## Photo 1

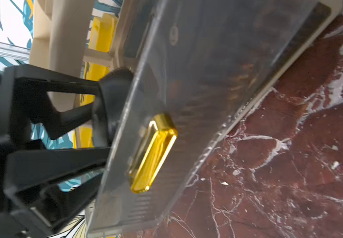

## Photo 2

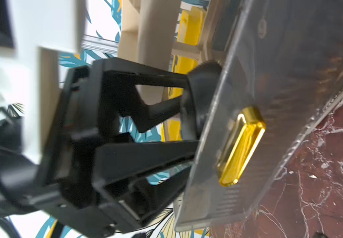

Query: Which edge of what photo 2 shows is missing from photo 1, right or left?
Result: left
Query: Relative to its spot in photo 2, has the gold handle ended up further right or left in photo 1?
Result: left
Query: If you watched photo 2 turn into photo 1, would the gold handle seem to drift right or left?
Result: left
